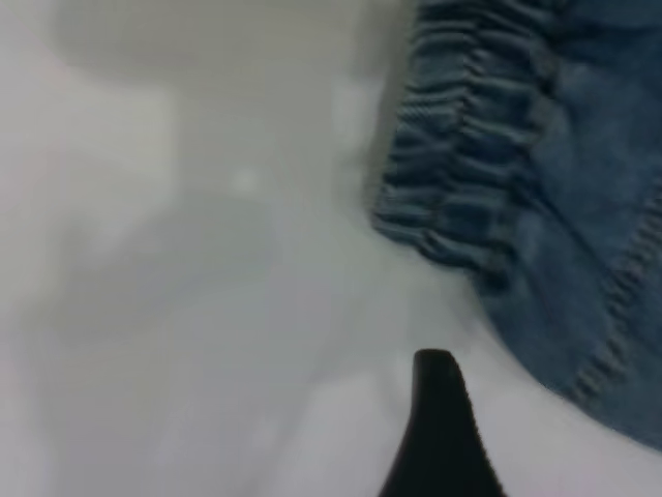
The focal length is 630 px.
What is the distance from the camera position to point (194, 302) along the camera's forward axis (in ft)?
0.66

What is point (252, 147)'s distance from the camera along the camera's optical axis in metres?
0.19

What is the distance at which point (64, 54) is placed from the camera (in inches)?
6.91

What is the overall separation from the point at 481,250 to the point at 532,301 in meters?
0.03

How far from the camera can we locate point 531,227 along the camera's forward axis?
0.20 meters

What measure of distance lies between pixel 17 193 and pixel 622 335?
0.640ft

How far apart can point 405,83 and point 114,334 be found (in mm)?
116

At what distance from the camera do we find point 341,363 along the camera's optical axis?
8.48 inches

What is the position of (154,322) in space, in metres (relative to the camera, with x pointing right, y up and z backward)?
(-0.057, -0.021, -0.199)

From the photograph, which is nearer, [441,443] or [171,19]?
[441,443]

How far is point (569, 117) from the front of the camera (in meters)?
0.19

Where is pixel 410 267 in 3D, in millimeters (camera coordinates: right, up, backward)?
(24, -4, -209)

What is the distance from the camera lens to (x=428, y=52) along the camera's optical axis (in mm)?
178

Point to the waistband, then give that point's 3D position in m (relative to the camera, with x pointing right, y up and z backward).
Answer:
[465,155], at (0.037, 0.029, -0.185)

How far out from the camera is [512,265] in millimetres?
199

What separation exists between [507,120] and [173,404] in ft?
0.45

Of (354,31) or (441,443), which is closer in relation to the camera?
(441,443)
